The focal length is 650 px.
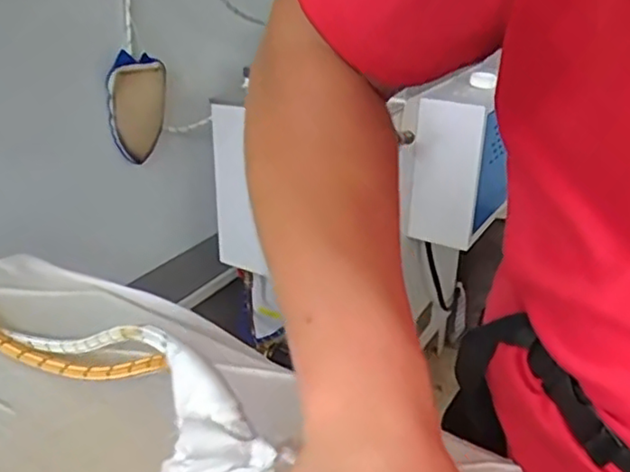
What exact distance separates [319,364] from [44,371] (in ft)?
1.226

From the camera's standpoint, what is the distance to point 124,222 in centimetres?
152.0

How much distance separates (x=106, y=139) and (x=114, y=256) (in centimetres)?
27.4

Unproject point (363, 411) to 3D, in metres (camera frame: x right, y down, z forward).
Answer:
(0.021, 0.077, 0.285)

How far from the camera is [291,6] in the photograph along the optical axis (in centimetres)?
35.3

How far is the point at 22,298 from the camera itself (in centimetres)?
72.2

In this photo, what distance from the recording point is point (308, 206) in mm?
330

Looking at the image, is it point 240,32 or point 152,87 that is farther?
point 240,32

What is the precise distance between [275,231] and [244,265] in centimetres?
122.8

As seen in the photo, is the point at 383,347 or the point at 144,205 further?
the point at 144,205

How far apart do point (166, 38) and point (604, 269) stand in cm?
119.6

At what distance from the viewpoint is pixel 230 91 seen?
5.006 feet

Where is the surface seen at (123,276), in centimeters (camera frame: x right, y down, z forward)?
(-45.7, 9.7, 155.5)

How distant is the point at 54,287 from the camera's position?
730 mm

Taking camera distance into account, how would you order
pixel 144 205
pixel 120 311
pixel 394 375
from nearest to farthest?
pixel 394 375
pixel 120 311
pixel 144 205

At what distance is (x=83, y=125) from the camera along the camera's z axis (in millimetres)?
1419

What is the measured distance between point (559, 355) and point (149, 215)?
4.196 ft

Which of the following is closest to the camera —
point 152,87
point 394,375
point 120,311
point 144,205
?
point 394,375

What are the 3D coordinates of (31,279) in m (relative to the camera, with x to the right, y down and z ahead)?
(-0.323, 0.049, 0.742)

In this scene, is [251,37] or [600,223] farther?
[251,37]

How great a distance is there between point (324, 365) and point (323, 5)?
0.177 m

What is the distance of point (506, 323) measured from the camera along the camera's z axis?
0.429m

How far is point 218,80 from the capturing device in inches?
59.14
